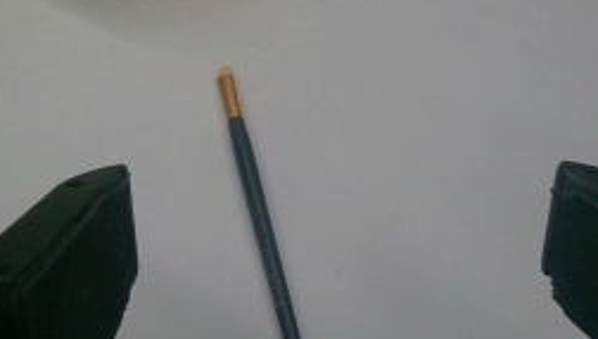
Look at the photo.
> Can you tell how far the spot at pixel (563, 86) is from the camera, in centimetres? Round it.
About 29 cm.
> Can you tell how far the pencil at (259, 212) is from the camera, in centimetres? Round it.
About 20 cm.
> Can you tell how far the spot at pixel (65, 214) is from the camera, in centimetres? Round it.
About 8 cm.
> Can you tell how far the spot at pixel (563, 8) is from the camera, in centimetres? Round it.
About 35 cm.
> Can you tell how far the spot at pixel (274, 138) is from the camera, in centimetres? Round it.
About 23 cm.
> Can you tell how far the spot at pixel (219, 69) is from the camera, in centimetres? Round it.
About 27 cm.
